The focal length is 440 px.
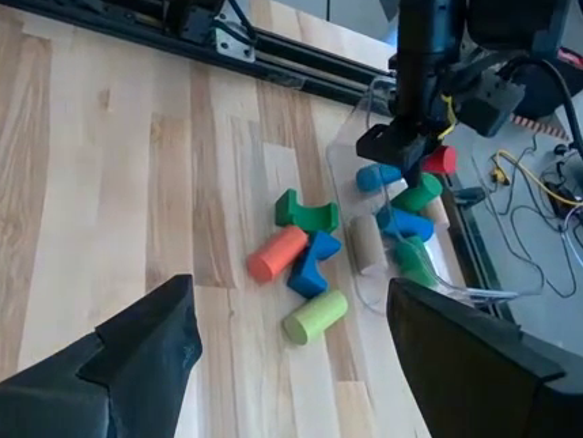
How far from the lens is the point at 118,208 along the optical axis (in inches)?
15.16

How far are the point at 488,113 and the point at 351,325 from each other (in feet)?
0.781

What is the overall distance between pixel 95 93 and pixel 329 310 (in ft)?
1.036

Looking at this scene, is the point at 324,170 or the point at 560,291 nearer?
the point at 324,170

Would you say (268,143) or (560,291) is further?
(560,291)

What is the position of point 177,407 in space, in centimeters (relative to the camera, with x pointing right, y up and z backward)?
(-2.3, -3.8, -8.8)

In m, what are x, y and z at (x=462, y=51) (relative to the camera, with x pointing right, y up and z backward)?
(0.151, 0.149, -0.403)

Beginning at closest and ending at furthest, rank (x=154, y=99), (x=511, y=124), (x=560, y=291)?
(x=154, y=99) → (x=560, y=291) → (x=511, y=124)

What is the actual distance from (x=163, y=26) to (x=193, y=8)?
0.157 feet

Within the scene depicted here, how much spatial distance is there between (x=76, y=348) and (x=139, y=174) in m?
0.369

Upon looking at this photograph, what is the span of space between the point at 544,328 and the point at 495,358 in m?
2.335

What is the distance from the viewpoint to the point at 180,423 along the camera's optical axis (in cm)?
32.8

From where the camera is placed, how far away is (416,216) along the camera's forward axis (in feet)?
1.774

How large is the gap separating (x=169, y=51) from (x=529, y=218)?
2490 mm

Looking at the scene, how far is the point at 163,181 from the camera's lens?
1.388 ft

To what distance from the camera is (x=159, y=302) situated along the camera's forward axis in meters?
0.086

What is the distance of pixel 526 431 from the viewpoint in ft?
0.207

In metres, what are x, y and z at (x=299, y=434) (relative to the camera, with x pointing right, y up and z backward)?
(0.006, -0.181, -0.372)

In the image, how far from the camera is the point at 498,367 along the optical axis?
0.068 meters

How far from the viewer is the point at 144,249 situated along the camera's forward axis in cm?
38.0

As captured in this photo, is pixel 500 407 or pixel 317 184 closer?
pixel 500 407

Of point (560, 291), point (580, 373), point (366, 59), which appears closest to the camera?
point (580, 373)

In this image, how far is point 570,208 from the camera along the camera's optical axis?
277.5 centimetres
